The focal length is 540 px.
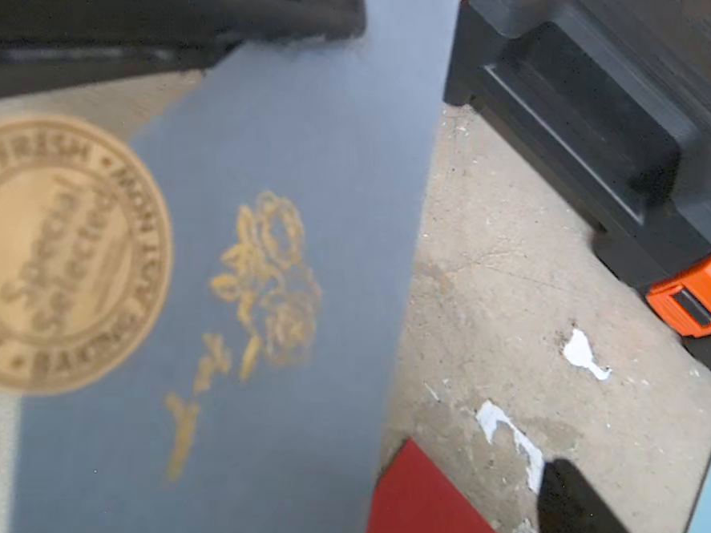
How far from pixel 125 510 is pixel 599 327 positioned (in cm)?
30.4

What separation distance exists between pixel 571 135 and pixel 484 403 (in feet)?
0.477

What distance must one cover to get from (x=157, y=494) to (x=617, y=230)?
292 mm

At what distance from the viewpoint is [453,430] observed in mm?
270

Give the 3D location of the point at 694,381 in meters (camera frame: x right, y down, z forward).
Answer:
(0.207, 0.063, 0.333)

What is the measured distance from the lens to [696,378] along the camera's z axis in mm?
334

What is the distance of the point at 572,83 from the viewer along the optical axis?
1.028ft

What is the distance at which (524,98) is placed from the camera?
296 millimetres

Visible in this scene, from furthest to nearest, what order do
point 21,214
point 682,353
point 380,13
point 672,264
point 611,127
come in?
point 682,353 → point 611,127 → point 672,264 → point 380,13 → point 21,214

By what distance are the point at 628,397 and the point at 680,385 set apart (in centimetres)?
4.4

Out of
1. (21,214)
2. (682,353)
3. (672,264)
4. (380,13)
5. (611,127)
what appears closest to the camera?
(21,214)

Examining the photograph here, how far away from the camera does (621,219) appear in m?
0.297

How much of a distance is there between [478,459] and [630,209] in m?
0.149

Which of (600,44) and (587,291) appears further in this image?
(587,291)

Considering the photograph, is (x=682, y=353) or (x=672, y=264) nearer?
(x=672, y=264)

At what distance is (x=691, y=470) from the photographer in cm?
30.9

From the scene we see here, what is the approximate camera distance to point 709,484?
0.308 meters

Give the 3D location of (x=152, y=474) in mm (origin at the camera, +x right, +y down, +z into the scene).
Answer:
(-26, 24, 75)

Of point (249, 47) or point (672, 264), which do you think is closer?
point (249, 47)

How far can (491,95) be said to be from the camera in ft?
0.991

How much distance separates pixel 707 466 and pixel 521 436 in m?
0.123

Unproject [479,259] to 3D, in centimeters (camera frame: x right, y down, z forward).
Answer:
(7.1, -0.6, 30.8)

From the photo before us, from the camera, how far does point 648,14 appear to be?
323 millimetres
